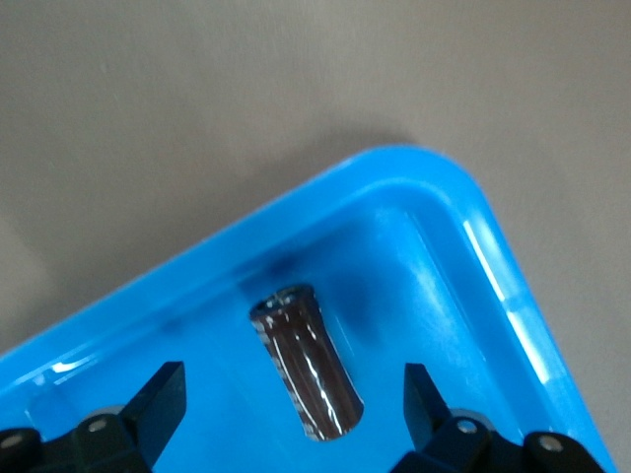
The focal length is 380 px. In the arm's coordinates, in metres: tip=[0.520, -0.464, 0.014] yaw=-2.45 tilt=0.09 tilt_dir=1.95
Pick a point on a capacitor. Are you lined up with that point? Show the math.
Capacitor: at (307, 360)
Where the gripper would land: (294, 385)
Gap right in the image ≈ 0.006 m
Gap up in the image ≈ 0.016 m
Image right, in the arm's axes = (cos(yaw), sin(yaw)) = (cos(-2.45), sin(-2.45)) = (-0.770, -0.638)
Image up, in the arm's axes = (-sin(yaw), cos(yaw)) = (0.638, -0.770)
Move = gap right × image right + gap up × image up = 0.006 × (-0.770, -0.638) + 0.016 × (0.638, -0.770) = (0.006, -0.016) m
New position = tip + move = (0.520, -0.464) + (0.006, -0.016) = (0.526, -0.480) m
Length of the move = √(0.006² + (-0.016)²) = 0.017 m
Lined up (within 0.02 m)? 0.017 < 0.02, so yes
